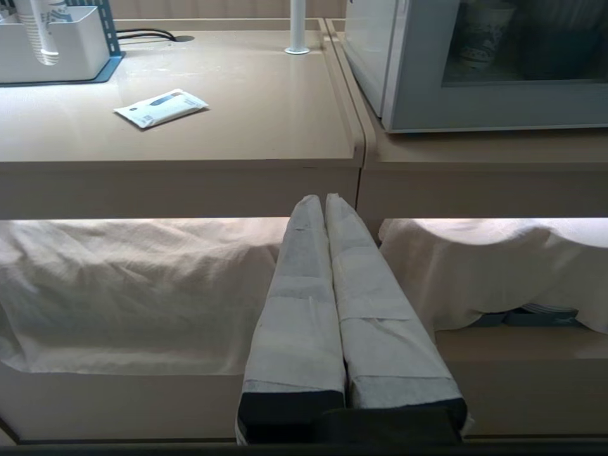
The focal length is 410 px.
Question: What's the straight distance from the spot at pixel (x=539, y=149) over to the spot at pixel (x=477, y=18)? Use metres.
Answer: 0.225 metres

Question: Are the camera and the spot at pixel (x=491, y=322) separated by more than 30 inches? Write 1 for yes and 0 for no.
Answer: 1

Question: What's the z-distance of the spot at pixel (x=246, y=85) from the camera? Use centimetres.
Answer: 76.8 centimetres

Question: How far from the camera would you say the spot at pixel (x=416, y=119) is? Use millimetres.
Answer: 587 millimetres

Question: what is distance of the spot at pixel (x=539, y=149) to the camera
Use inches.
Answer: 23.6 inches

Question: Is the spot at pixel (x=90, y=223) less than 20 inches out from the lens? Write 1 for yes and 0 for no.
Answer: 0

